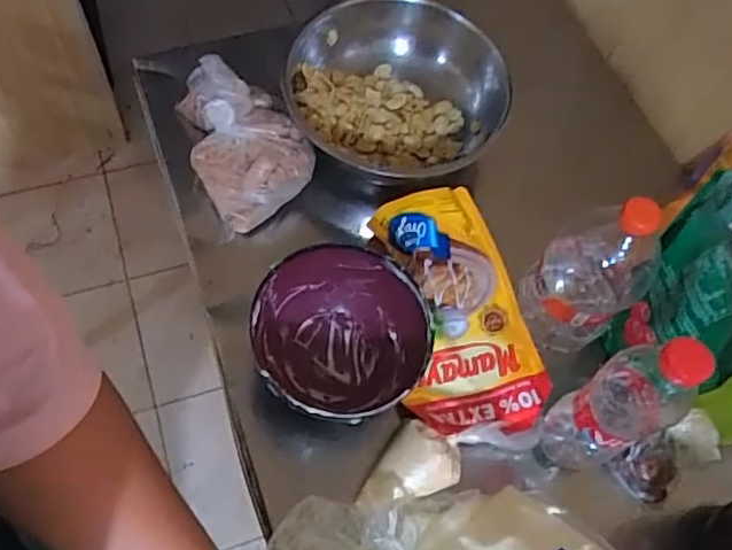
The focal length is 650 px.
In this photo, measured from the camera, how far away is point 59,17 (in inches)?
48.51

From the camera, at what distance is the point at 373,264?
2.066 ft

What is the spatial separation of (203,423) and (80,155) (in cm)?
74.7

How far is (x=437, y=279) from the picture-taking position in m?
0.70

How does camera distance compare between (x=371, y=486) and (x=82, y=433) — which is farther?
(x=371, y=486)

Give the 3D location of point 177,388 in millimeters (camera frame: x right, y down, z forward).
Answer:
(-397, 237, 1343)

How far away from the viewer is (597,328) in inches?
26.17

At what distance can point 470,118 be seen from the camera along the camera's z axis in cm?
79.1

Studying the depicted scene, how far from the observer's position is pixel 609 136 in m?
0.90

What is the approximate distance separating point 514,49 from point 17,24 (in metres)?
0.96

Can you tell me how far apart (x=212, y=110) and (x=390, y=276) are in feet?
0.82

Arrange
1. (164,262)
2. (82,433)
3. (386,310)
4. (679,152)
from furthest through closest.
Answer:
(164,262) → (679,152) → (386,310) → (82,433)

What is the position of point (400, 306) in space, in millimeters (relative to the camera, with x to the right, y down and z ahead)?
(34, 31, 658)

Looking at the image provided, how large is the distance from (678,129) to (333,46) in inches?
17.59

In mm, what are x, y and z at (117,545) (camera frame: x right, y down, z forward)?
(-138, 150, 356)

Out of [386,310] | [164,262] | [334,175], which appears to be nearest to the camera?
[386,310]

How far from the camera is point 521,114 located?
0.92 meters

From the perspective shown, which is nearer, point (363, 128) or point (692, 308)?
point (692, 308)

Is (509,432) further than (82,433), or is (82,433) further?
(509,432)

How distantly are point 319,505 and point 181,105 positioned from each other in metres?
0.48

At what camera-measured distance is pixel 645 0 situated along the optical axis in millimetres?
867

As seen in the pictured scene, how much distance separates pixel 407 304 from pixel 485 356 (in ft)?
0.34

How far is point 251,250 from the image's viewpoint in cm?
71.8
